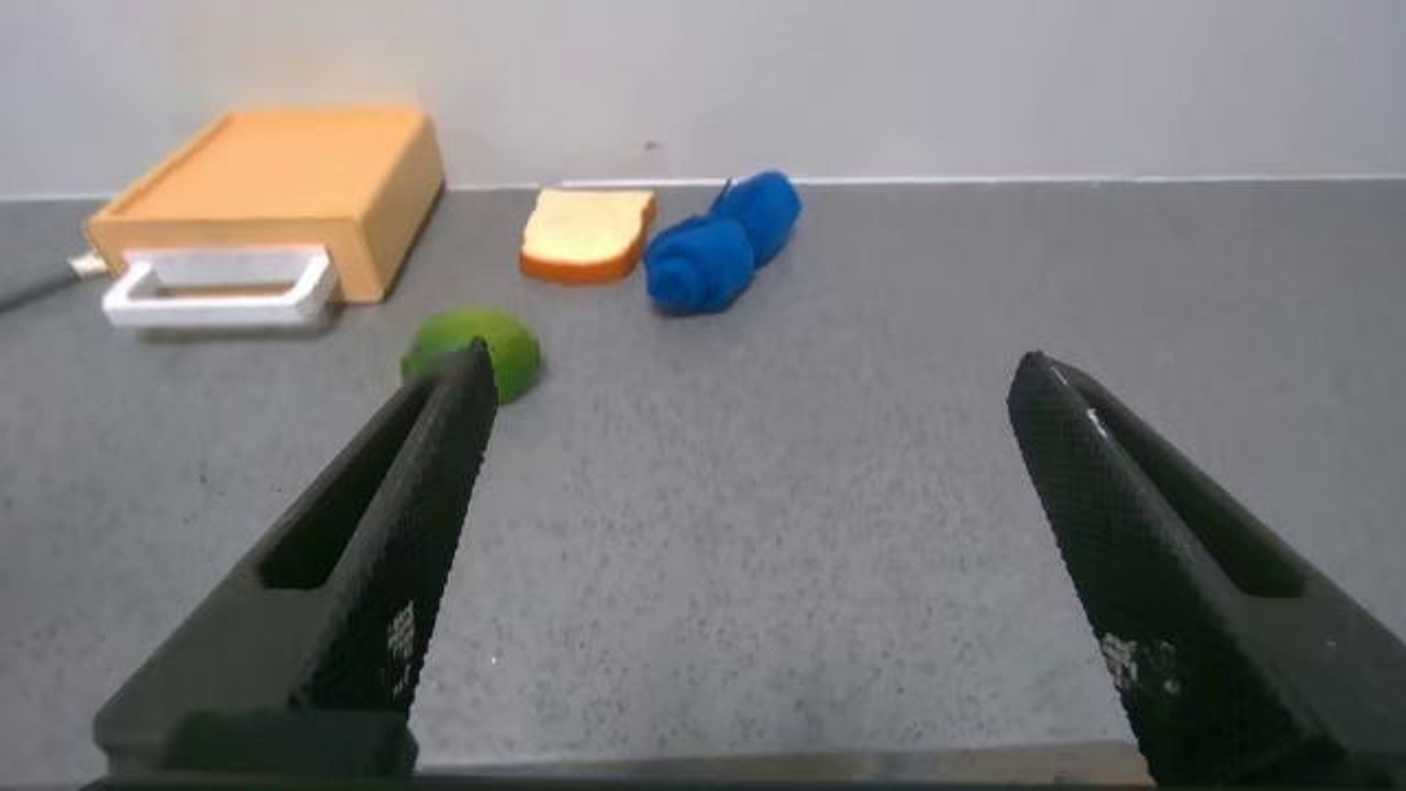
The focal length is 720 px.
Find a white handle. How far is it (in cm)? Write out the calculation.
Location: (280, 264)
Endpoints: (108, 291), (334, 285)
Size in pixels = sqrt((334 - 108)^2 + (291 - 285)^2) = 226 px
Physical size: about 15.4 cm
Depth = focal length * physical size / size in pixels = 720 * 15.4 / 226 = 49.1 cm
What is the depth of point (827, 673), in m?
0.338
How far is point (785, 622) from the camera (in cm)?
35.8
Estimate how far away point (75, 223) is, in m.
0.668
